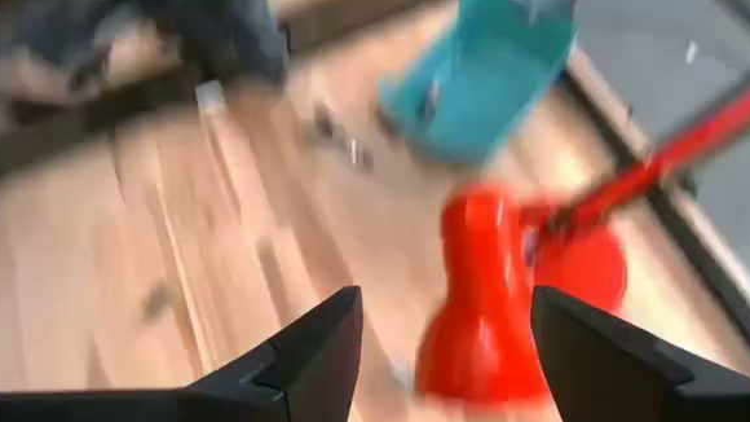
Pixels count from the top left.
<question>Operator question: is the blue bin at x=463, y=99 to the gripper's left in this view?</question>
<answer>nope</answer>
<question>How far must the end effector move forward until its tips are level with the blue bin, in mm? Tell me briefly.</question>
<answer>About 441 millimeters, forward only.</answer>
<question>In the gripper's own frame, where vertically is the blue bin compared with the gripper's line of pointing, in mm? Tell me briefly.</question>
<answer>You need 27 millimeters up.</answer>
